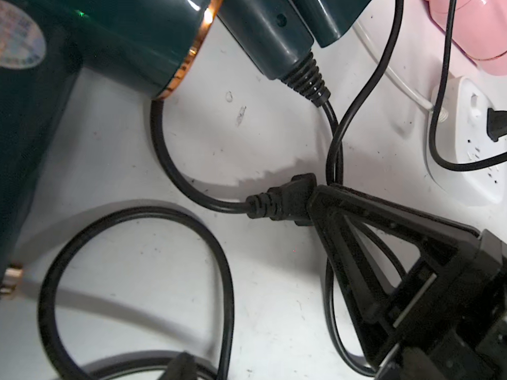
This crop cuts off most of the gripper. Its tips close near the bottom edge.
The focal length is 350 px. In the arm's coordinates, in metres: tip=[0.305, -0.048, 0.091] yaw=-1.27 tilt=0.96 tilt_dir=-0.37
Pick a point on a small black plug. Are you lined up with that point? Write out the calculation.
Small black plug: pixel (280, 205)
Spot straight below the gripper: (179, 324)
Gap right in the picture ≈ 0.044 m
Gap up in the picture ≈ 0.051 m
Picture right, in the arm's axes = (cos(yaw), sin(yaw)) = (cos(-1.27), sin(-1.27)) = (0.296, -0.955)
Picture up, in the arm's axes = (-sin(yaw), cos(yaw)) = (0.955, 0.296)
Move = gap right × picture right + gap up × picture up = 0.044 × (0.296, -0.955) + 0.051 × (0.955, 0.296) = (0.062, -0.027) m
Goal = tip + move = (0.305, -0.048) + (0.062, -0.027) = (0.367, -0.075) m
Length of the move = √(0.062² + (-0.027)²) = 0.068 m
Lined up (within 0.02 m)? 0.068 ≥ 0.02, so no
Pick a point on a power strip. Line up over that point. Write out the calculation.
Power strip: pixel (462, 141)
Spot straight below the gripper: (179, 324)
Gap right in the picture ≈ 0.217 m
Gap up in the picture ≈ 0.114 m
Picture right, in the arm's axes = (cos(yaw), sin(yaw)) = (cos(-1.27), sin(-1.27)) = (0.296, -0.955)
Picture up, in the arm's axes = (-sin(yaw), cos(yaw)) = (0.955, 0.296)
Move = gap right × picture right + gap up × picture up = 0.217 × (0.296, -0.955) + 0.114 × (0.955, 0.296) = (0.173, -0.173) m
Goal = tip + move = (0.305, -0.048) + (0.173, -0.173) = (0.478, -0.221) m
Length of the move = √(0.173² + (-0.173)²) = 0.245 m
Lined up before moving (within 0.02 m)? 0.245 ≥ 0.02, so no
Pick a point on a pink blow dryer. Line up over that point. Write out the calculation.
Pink blow dryer: pixel (497, 33)
Spot straight below the gripper: (179, 324)
Gap right in the picture ≈ 0.264 m
Gap up in the picture ≈ 0.217 m
Picture right, in the arm's axes = (cos(yaw), sin(yaw)) = (cos(-1.27), sin(-1.27)) = (0.296, -0.955)
Picture up, in the arm's axes = (-sin(yaw), cos(yaw)) = (0.955, 0.296)
Move = gap right × picture right + gap up × picture up = 0.264 × (0.296, -0.955) + 0.217 × (0.955, 0.296) = (0.285, -0.188) m
Goal = tip + move = (0.305, -0.048) + (0.285, -0.188) = (0.590, -0.236) m
Length of the move = √(0.285² + (-0.188)²) = 0.341 m
Lined up before moving (within 0.02 m)? 0.341 ≥ 0.02, so no
